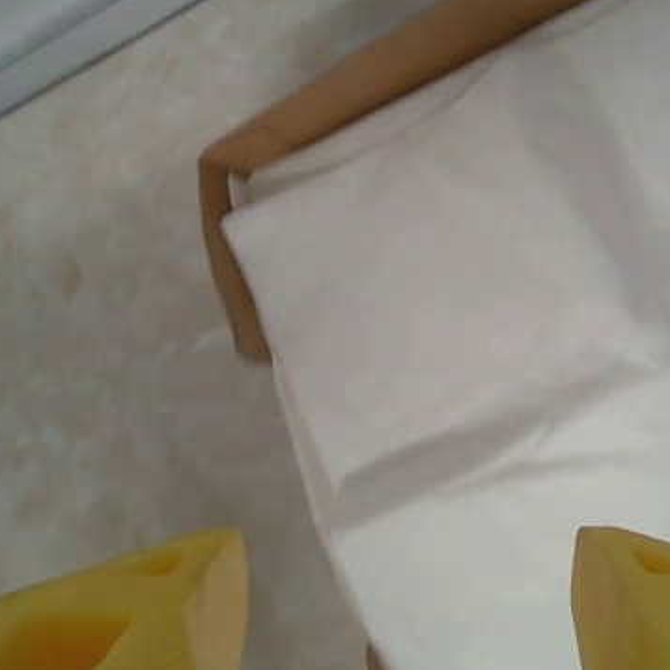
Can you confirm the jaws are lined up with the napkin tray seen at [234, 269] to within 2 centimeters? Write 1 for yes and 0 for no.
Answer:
0
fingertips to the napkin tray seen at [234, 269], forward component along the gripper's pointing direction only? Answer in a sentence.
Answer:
The approach-axis offset between the TCP and the napkin tray seen at [234, 269] is 12.5 centimeters.
